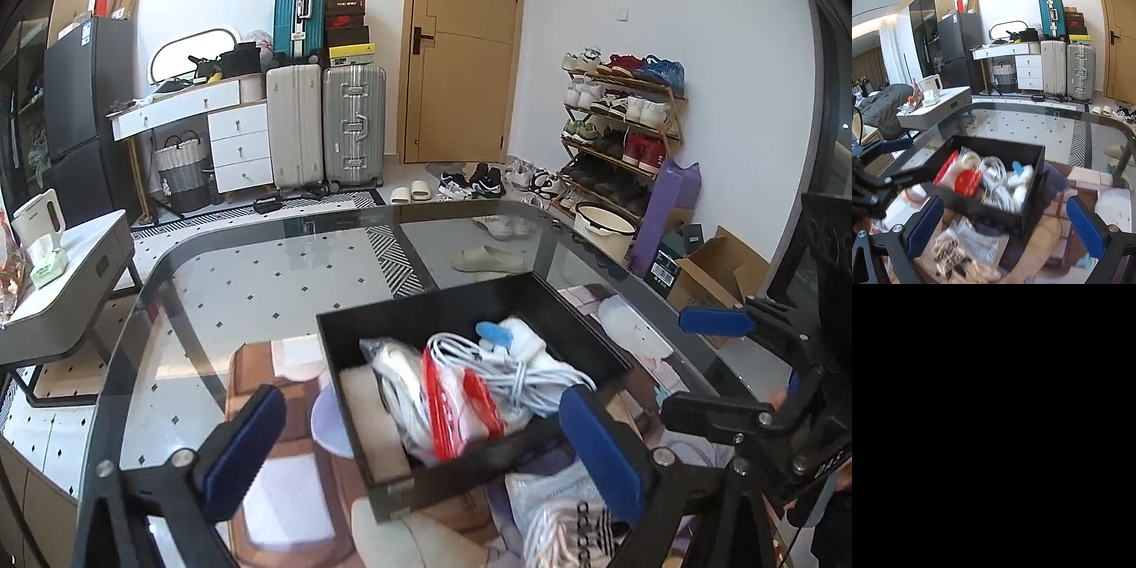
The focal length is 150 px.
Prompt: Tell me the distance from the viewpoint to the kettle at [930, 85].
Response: 1194mm

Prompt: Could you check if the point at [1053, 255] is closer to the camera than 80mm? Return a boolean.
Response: False

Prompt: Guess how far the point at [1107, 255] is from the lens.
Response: 35mm

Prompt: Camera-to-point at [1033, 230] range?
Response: 180mm

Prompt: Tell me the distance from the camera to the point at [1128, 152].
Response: 267mm

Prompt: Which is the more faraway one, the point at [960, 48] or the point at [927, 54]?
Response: The point at [927, 54]

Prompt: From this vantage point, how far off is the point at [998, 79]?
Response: 2092mm

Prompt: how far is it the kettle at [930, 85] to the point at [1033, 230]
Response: 1359mm

